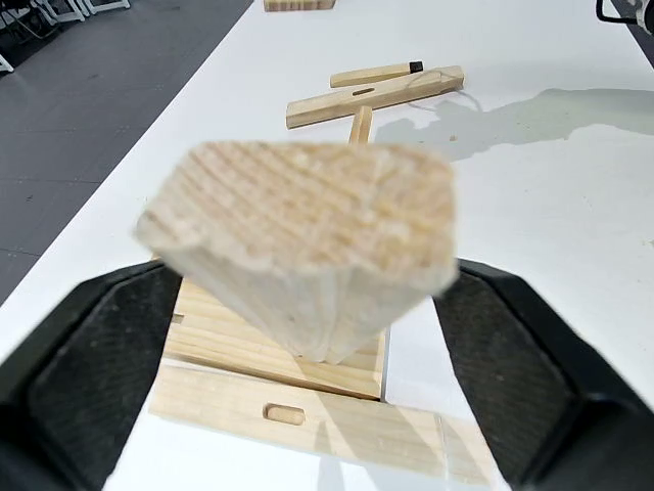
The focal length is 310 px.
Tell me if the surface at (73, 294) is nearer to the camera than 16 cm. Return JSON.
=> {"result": true}
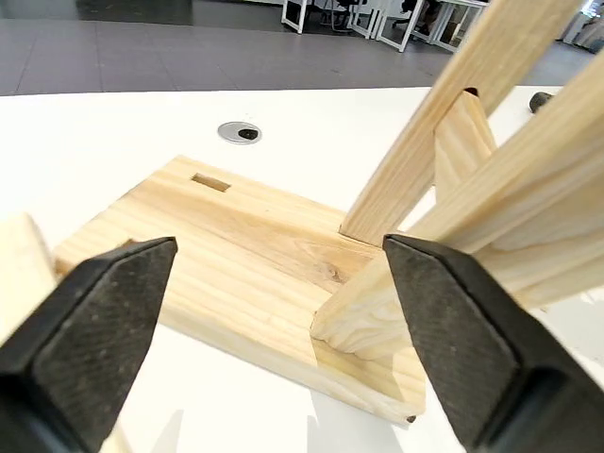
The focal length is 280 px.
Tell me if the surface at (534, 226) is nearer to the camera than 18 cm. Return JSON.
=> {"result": true}
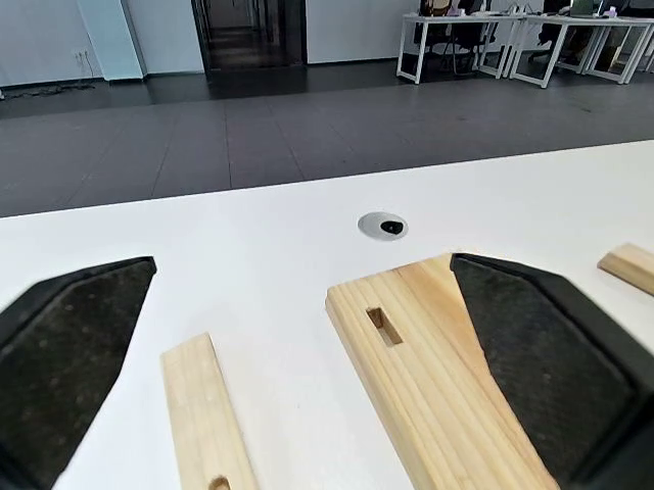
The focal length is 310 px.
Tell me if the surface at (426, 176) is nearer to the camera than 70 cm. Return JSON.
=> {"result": true}
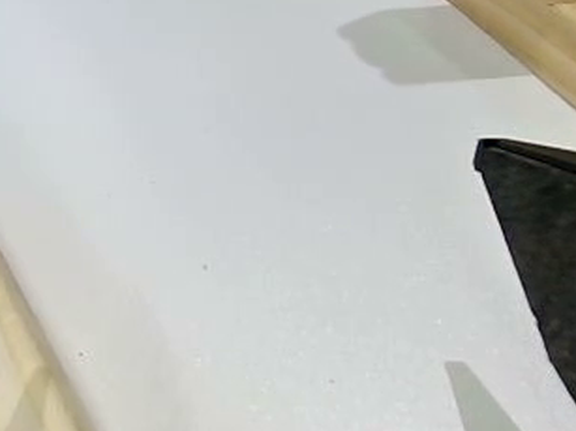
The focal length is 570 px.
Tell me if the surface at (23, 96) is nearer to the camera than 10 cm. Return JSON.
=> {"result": false}
